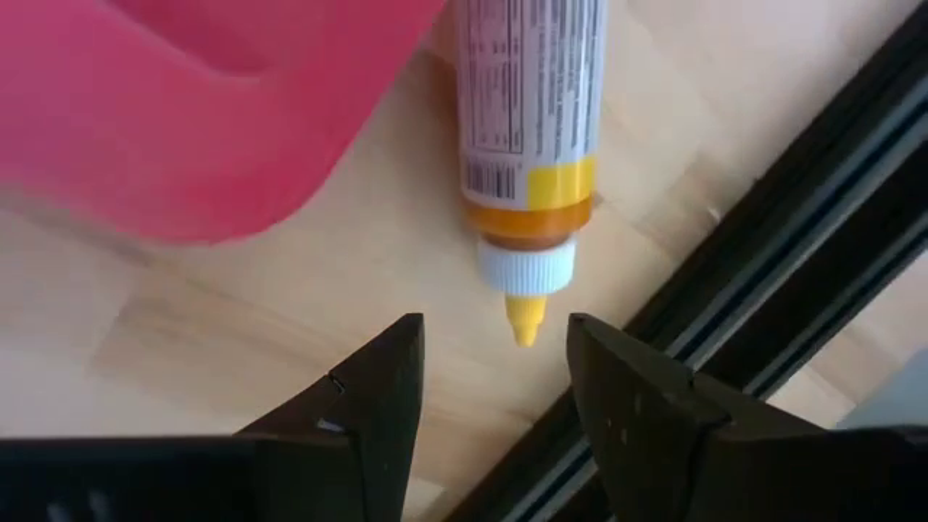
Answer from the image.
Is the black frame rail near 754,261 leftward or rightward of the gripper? right
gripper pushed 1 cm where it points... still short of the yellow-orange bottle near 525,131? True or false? True.
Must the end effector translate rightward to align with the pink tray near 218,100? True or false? False.
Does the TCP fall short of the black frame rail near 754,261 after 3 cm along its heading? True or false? True.
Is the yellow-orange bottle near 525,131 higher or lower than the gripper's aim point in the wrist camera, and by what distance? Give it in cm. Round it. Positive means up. +4
